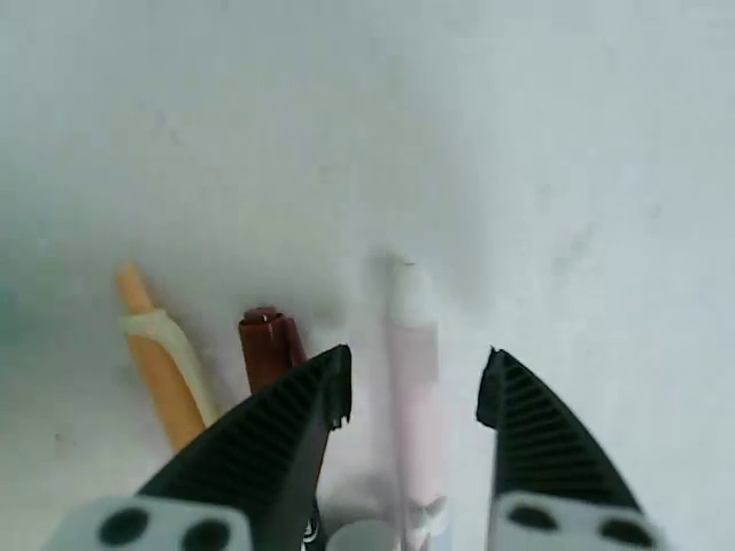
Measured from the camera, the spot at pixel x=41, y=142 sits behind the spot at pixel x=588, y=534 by 55 mm.
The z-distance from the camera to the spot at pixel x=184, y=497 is 83 mm.
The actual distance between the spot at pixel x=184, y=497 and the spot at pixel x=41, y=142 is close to 99 mm.
